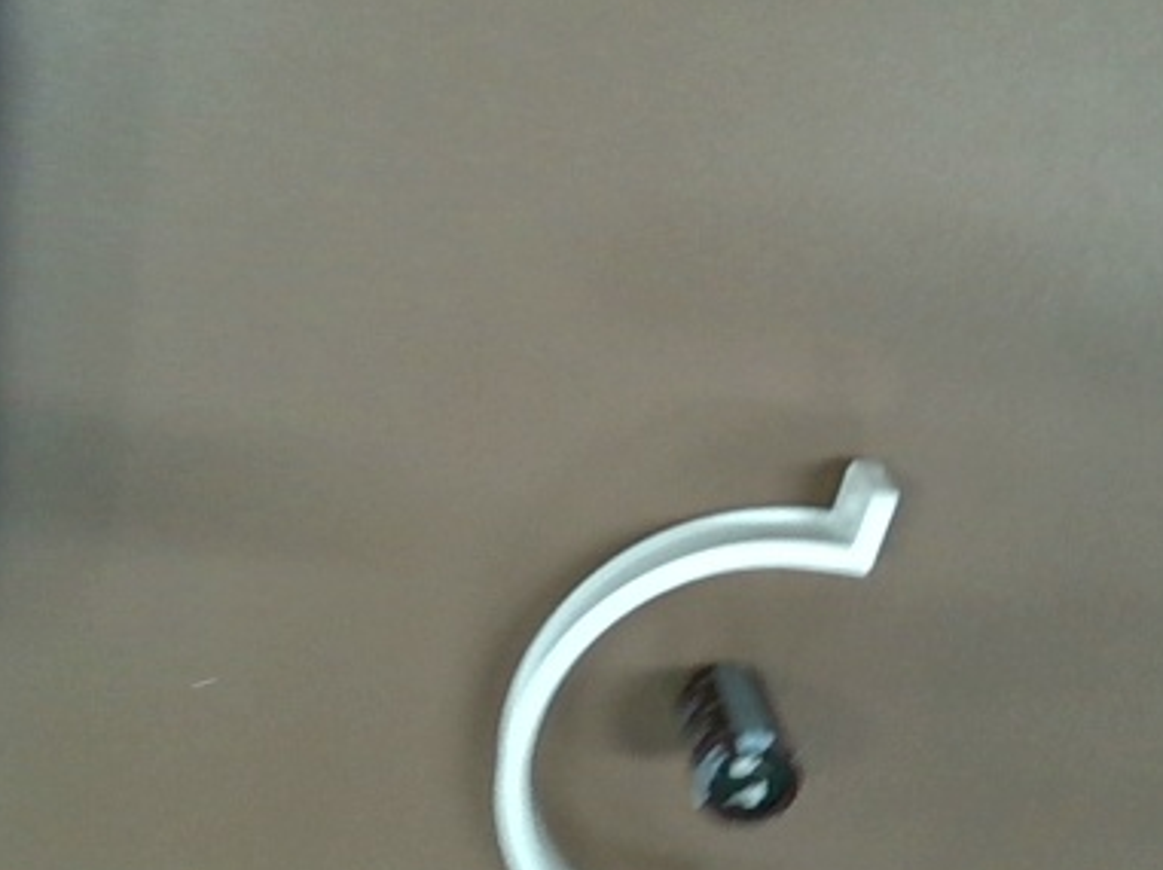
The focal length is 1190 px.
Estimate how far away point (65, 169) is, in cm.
30.1
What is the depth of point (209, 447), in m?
0.328
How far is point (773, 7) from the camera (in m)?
0.304
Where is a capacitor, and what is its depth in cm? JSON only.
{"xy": [737, 740], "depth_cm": 32.1}
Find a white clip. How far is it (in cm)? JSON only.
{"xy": [520, 767], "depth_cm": 34.4}
